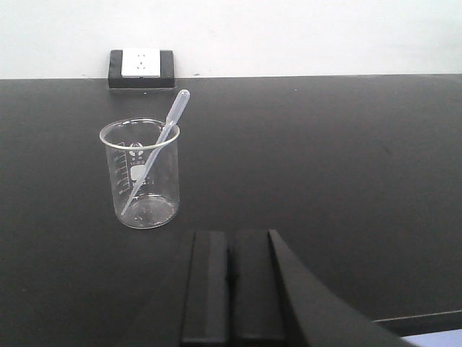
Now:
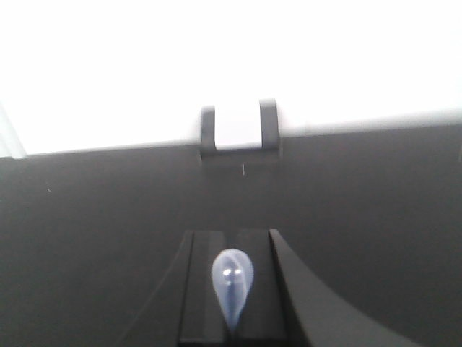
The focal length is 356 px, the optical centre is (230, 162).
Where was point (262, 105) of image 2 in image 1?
[161, 49]
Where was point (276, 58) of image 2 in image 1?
[173, 11]
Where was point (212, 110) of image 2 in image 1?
[120, 50]
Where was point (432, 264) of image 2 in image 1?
[267, 129]
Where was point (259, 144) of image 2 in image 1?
[158, 76]
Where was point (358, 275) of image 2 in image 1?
[222, 133]
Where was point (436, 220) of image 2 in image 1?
[273, 114]
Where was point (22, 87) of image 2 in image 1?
out of view
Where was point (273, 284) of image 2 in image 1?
on the gripper
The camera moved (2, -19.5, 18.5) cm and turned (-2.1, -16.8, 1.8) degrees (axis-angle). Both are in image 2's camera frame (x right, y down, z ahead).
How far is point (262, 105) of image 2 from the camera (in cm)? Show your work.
Same point in image 1: (161, 49)
Lens distortion: small
Without the rotation = (161, 49) rotated by (2.1, 16.8, -1.8) degrees = (262, 37)
Parallax in y = 37 − 105 = -68 px
Pixels from centre = 37 − 162 = -125 px
Depth = (focal length × move down − pixels from centre × move ahead) ÷ parallax = (356 × (-19.5) − (-125) × 18.5) ÷ (-68) = (-6942 − (-2312.5)) ÷ (-68) = -4629.5 ÷ (-68) = 68.1 cm
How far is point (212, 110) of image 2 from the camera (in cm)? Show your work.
Same point in image 1: (120, 50)
Lens distortion: small
Without the rotation = (120, 50) rotated by (2.1, 16.8, -1.8) degrees = (224, 43)
Parallax in y = 43 − 110 = -67 px
Pixels from centre = 43 − 162 = -119 px
Depth = (focal length × move down − pixels from centre × move ahead) ÷ parallax = (356 × (-19.5) − (-119) × 18.5) ÷ (-67) = (-6942 − (-2201.5)) ÷ (-67) = -4740.5 ÷ (-67) = 70.8 cm
